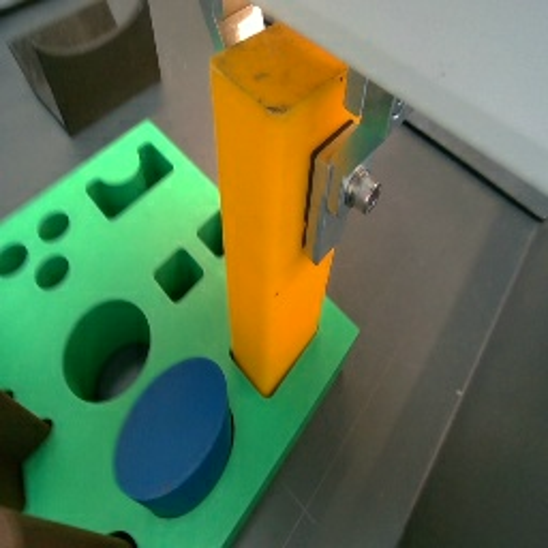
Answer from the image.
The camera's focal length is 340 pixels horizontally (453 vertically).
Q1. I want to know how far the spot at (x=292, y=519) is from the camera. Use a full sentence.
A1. The distance between the lens and the spot at (x=292, y=519) is 213 mm.

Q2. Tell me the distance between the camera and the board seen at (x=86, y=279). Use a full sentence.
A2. From the lens, the board seen at (x=86, y=279) is about 223 mm away.

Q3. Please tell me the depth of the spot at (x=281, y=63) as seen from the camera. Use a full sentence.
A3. The distance between the lens and the spot at (x=281, y=63) is 108 mm.

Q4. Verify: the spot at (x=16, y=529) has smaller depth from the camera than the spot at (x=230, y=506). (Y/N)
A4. Y

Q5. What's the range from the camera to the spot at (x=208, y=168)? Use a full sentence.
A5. The camera is separated from the spot at (x=208, y=168) by 345 mm.

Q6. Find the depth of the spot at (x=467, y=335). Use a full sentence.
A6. As far as I can tell, the spot at (x=467, y=335) is 278 mm from the camera.

